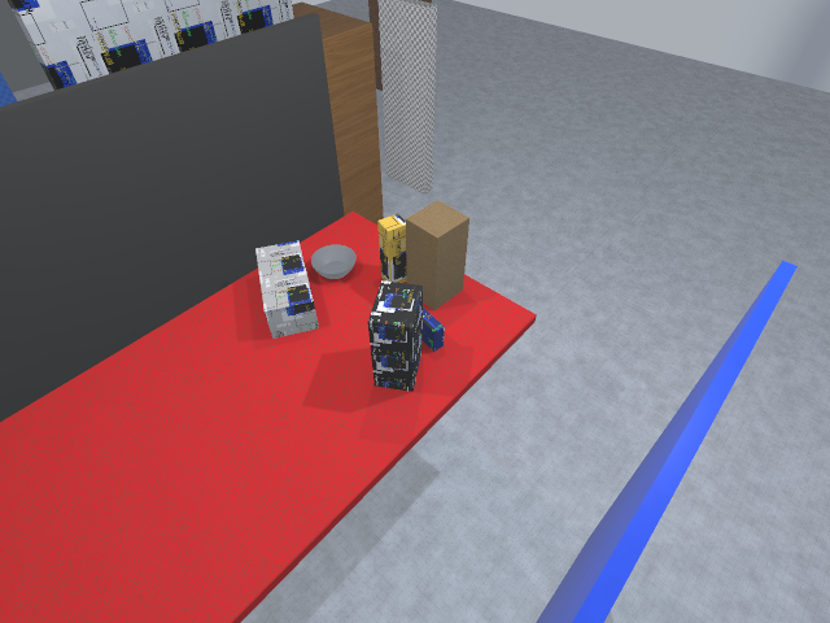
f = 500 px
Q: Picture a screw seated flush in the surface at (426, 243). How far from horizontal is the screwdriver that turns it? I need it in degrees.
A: 0
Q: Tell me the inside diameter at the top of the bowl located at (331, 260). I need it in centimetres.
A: 10.8
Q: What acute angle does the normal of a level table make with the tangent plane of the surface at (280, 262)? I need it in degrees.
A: 90
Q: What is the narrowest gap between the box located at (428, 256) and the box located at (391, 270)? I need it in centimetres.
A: 2.5
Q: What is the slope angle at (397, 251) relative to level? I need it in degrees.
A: 90
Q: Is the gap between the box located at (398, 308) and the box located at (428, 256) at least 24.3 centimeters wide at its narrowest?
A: no
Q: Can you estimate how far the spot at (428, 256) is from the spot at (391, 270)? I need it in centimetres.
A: 14.4
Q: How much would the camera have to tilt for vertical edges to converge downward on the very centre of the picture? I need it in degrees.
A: 44
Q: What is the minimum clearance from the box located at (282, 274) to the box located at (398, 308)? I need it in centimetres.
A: 16.1
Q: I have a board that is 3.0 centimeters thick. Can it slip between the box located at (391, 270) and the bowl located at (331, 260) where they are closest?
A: yes
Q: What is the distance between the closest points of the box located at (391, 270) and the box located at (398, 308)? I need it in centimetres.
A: 18.3
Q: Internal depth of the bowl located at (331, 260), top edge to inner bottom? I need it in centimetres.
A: 3.6
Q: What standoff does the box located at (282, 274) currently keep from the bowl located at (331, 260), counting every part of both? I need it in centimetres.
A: 1.7
